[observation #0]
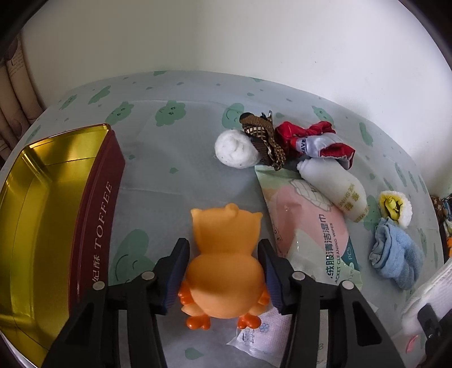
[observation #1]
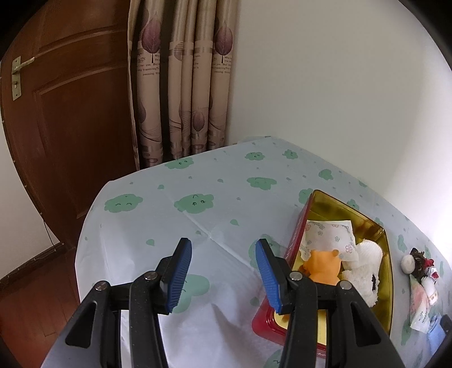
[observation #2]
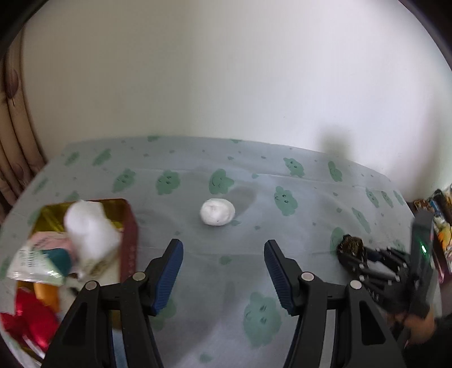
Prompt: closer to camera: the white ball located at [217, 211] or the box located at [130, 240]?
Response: the box

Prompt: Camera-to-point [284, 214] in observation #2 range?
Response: around 27.2 centimetres

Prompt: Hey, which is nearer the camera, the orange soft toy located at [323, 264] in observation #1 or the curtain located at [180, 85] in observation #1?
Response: the orange soft toy

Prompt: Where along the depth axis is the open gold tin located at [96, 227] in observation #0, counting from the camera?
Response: around 10.6 centimetres

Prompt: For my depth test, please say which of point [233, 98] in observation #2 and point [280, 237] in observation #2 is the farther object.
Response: point [233, 98] in observation #2

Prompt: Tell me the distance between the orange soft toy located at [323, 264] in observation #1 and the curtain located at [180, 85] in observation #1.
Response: around 66.9 centimetres

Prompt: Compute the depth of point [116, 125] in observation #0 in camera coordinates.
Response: around 20.5 centimetres

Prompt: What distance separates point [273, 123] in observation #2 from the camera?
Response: around 38.4 centimetres

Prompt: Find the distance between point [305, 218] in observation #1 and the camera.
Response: around 21.0 centimetres

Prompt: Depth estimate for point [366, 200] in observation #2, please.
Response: around 31.9 centimetres

